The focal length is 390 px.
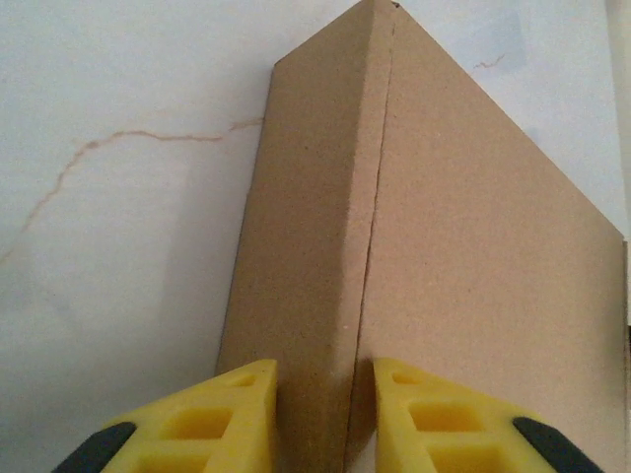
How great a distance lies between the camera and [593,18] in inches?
18.76

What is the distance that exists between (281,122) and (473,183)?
0.065 m

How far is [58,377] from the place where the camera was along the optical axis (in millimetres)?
91

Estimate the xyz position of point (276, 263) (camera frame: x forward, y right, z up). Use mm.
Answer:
(104, -11, -7)

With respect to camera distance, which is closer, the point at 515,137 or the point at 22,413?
the point at 22,413

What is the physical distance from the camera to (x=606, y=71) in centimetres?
51.0

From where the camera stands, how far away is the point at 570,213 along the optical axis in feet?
0.625

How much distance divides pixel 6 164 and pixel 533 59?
1.229ft

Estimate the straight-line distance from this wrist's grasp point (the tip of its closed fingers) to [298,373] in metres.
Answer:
0.010

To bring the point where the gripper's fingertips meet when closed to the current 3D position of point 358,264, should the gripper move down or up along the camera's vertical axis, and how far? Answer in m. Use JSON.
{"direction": "up", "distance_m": 0.028}

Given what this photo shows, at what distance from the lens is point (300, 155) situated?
0.353 ft

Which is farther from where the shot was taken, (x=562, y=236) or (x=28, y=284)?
(x=562, y=236)

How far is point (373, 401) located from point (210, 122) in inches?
3.67

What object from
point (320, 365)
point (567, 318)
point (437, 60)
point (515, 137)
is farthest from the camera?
point (567, 318)

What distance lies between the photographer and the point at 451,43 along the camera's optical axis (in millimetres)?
230

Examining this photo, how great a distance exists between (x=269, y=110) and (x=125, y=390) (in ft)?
0.309

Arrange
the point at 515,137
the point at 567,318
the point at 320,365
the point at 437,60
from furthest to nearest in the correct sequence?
the point at 567,318
the point at 515,137
the point at 437,60
the point at 320,365

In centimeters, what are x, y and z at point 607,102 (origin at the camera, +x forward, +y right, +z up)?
(50.4, 38.3, 17.5)

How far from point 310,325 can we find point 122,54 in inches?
3.49

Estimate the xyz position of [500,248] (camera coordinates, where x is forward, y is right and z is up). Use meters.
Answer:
(0.137, 0.065, -0.005)

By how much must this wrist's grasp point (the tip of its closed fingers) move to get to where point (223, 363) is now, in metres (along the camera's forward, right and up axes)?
(0.020, -0.029, -0.003)

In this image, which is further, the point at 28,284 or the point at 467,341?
the point at 467,341

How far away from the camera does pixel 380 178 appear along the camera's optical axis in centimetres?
9.4

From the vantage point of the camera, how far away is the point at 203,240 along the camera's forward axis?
0.118 metres

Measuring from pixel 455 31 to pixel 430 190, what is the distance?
177mm

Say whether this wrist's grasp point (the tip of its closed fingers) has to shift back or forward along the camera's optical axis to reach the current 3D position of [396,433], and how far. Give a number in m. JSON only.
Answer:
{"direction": "back", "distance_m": 0.033}

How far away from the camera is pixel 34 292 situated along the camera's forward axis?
8.9 centimetres
